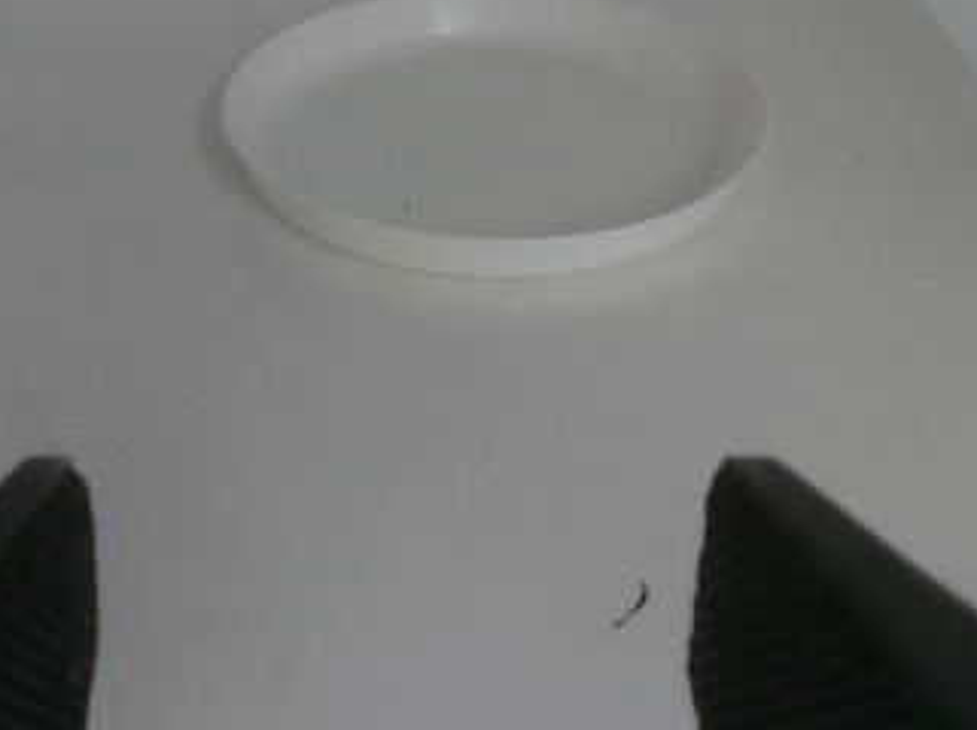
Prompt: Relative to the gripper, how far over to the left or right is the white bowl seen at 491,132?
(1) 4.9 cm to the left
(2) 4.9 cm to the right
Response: (2)

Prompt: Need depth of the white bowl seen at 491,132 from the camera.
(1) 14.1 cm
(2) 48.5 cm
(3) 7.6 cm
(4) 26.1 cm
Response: (2)

